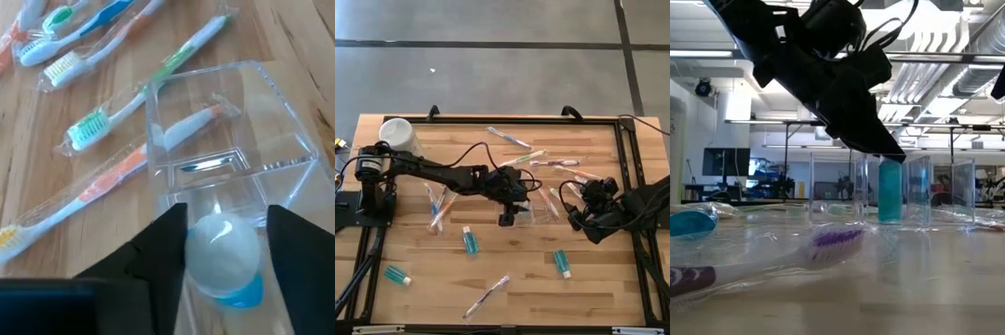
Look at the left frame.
[INFO] farther from camera (the small blue bottle at (x=224, y=265) vs the point at (x=168, y=33)): The point at (x=168, y=33).
[INFO] the white cap at (x=221, y=239) camera depth: 0.084 m.
[INFO] further back: the point at (x=307, y=308) or the point at (x=49, y=203): The point at (x=49, y=203).
[INFO] front-most of the point at (x=196, y=243), the point at (x=217, y=143): The point at (x=196, y=243).
[INFO] less depth (the point at (x=221, y=313) vs the point at (x=149, y=230)): The point at (x=149, y=230).
